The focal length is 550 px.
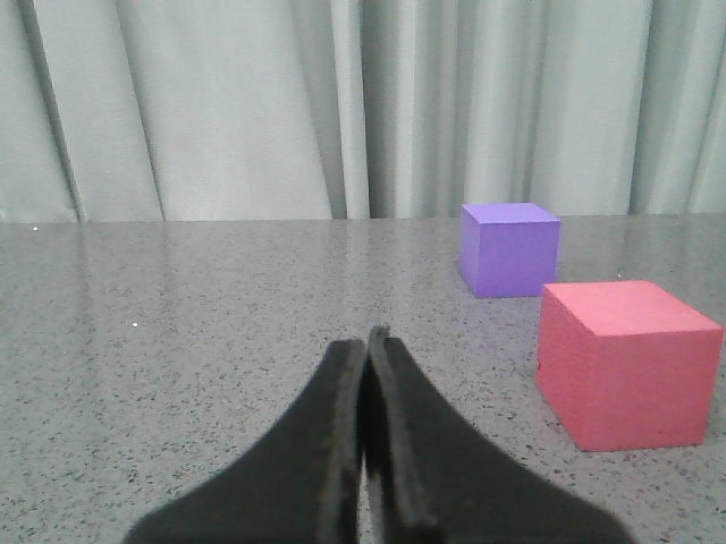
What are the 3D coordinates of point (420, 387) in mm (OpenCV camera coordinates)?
(10, 24, 96)

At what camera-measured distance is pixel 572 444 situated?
10.28 inches

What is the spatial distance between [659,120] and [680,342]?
486 mm

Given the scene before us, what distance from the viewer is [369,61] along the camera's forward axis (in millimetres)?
634

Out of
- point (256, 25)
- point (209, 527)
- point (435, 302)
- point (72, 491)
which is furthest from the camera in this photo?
point (256, 25)

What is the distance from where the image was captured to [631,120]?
24.81 inches

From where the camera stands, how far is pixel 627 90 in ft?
2.03

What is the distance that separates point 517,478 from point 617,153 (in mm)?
650

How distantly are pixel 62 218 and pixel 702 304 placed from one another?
0.64m

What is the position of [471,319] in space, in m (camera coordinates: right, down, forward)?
(0.076, 0.051, 0.392)

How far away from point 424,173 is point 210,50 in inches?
10.90

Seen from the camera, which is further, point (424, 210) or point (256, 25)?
point (424, 210)

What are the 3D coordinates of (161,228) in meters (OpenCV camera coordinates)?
(-0.228, -0.021, 0.628)

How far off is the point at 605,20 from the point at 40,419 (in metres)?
0.62

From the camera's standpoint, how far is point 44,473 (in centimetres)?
24.9

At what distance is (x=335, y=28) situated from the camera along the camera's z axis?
60.6 centimetres

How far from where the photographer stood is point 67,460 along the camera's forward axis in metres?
0.26

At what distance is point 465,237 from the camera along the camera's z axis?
45.6 cm

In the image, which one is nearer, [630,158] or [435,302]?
[435,302]

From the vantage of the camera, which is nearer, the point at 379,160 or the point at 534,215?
the point at 534,215

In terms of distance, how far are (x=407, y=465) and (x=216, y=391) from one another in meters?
0.26

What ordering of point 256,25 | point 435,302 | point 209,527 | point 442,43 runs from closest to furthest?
point 209,527, point 435,302, point 256,25, point 442,43

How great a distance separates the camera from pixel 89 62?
1.925ft
